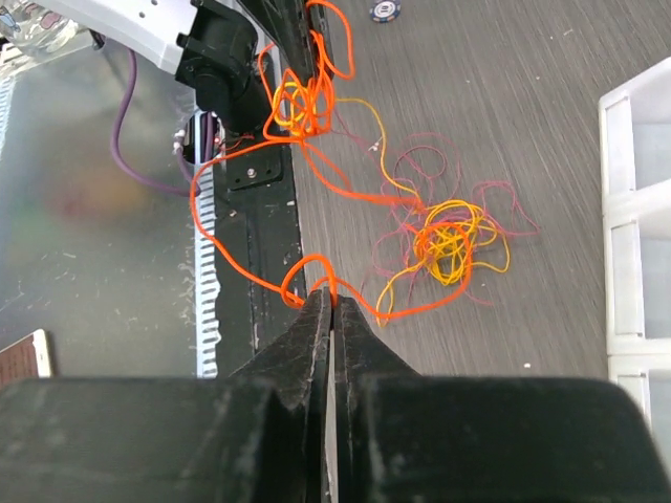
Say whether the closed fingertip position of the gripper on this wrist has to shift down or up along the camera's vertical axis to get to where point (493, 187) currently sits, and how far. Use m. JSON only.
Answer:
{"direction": "up", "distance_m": 0.082}

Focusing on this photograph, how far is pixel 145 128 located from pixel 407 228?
15.86 inches

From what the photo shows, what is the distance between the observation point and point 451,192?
466 mm

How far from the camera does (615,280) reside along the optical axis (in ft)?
1.176

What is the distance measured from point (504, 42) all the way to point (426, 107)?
11.8 centimetres

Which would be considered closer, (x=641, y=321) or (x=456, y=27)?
(x=641, y=321)

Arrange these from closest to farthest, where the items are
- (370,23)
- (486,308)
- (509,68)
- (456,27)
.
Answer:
1. (486,308)
2. (509,68)
3. (456,27)
4. (370,23)

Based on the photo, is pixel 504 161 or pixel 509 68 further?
pixel 509 68

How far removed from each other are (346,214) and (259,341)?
6.38 inches

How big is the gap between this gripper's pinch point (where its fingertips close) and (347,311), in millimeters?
27

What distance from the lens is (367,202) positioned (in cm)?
49.0

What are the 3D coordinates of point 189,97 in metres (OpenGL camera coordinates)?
(-0.201, 0.212, -0.625)

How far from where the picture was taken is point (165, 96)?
2.100 feet

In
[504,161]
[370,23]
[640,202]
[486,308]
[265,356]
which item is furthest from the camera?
[370,23]

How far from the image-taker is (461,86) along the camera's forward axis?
50.8 cm

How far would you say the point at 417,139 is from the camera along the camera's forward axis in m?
0.500

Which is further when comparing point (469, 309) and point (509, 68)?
point (509, 68)

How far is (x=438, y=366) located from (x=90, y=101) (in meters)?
0.633

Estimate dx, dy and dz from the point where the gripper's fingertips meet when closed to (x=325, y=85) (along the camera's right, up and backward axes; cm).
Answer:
(-0.5, 11.5, -11.7)

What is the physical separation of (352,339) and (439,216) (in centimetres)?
37.6

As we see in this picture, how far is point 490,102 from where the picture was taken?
491mm

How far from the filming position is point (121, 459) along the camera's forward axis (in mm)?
31

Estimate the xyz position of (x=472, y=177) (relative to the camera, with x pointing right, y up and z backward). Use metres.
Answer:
(0.141, 0.076, -0.465)

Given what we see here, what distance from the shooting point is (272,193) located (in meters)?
0.529

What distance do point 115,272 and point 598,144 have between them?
55.2cm

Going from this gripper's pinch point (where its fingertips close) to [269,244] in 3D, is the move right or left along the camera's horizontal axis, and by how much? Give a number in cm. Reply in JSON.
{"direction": "left", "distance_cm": 7.1}

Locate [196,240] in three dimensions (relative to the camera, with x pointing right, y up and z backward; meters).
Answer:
(-0.163, 0.013, -0.534)
